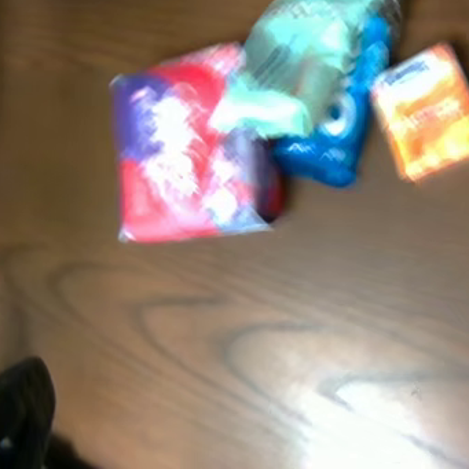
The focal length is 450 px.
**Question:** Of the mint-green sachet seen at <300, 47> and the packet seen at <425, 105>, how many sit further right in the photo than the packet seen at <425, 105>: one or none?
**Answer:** None

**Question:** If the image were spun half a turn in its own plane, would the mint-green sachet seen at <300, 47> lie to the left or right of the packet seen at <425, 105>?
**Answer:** Right

